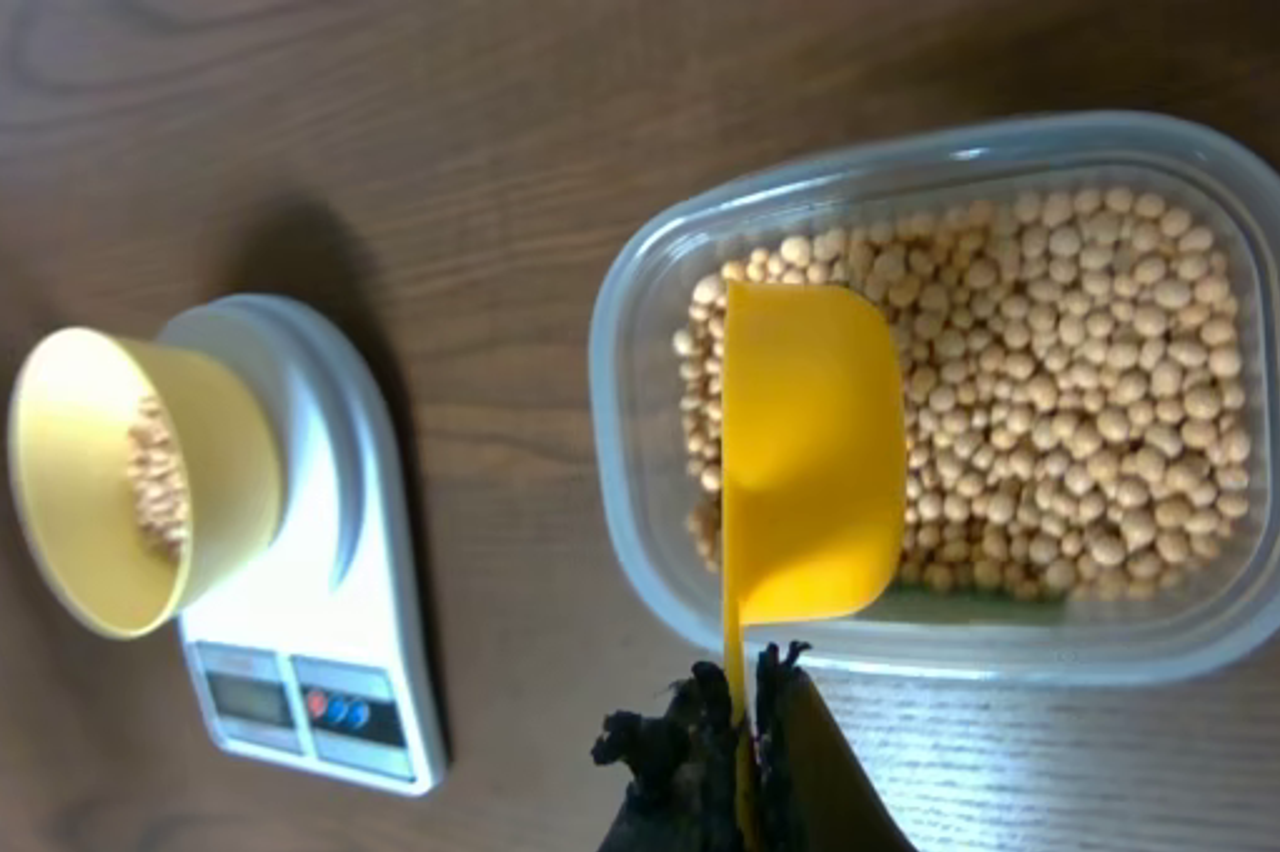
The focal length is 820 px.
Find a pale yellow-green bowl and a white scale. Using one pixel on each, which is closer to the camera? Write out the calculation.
Pale yellow-green bowl: pixel (91, 372), depth: about 32.4 cm
White scale: pixel (304, 635), depth: about 36.0 cm
Comparison: 32.4 < 36.0
Closer to the camera: pale yellow-green bowl
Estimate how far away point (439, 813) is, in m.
0.369
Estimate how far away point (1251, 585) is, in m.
0.158
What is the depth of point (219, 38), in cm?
36.7
